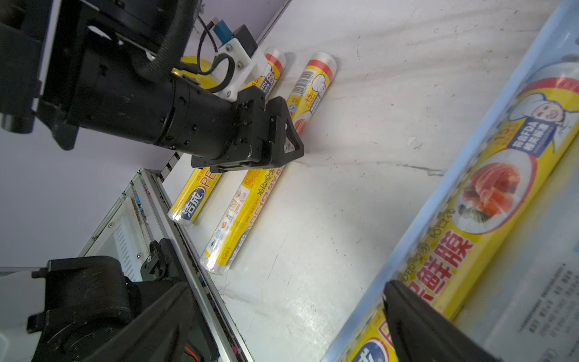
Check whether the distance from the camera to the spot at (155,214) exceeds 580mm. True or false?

false

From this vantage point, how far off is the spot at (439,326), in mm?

64mm

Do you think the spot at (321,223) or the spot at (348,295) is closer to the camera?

the spot at (348,295)

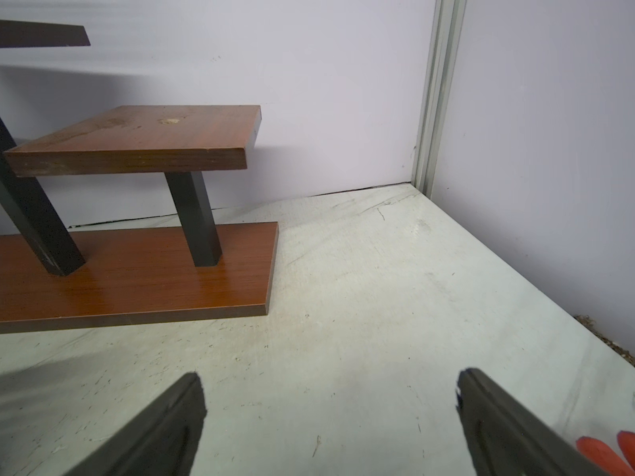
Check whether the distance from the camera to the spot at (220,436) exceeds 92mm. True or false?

true

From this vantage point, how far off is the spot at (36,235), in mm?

285mm

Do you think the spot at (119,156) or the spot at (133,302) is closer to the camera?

the spot at (119,156)

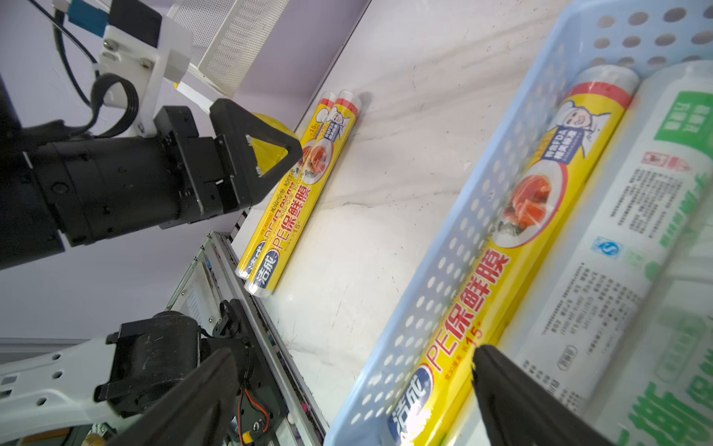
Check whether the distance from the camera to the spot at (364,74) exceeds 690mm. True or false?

false

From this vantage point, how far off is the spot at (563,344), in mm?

140mm

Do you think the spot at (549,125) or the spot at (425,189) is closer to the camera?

the spot at (549,125)

